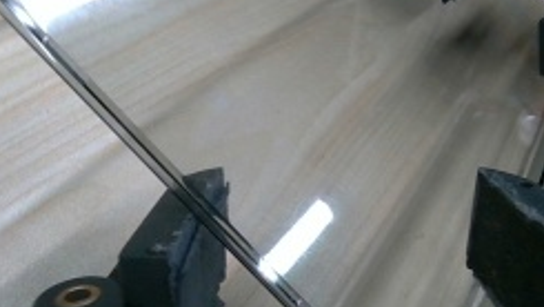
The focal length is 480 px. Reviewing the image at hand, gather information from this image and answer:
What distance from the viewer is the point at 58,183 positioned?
130 millimetres

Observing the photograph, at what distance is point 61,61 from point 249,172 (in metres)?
0.07

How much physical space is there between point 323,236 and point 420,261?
0.04 m

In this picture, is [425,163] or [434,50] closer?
[425,163]

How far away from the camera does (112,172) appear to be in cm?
13.7

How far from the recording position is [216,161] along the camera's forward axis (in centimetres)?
15.0

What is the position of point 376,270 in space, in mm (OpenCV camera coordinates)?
(33, 37, 148)

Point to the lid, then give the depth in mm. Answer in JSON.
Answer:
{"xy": [280, 76], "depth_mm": 180}

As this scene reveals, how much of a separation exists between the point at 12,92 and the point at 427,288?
136mm

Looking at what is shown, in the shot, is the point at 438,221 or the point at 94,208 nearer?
the point at 94,208

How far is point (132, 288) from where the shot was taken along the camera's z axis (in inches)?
2.73

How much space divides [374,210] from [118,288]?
109 mm

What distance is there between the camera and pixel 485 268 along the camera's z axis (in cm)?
8.8

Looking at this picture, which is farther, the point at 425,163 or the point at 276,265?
the point at 425,163

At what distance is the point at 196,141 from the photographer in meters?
0.15

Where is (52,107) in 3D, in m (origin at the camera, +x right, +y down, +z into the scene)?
(-0.062, -0.013, 0.142)

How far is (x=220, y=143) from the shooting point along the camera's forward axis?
0.508 feet

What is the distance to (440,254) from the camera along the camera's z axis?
6.28 inches
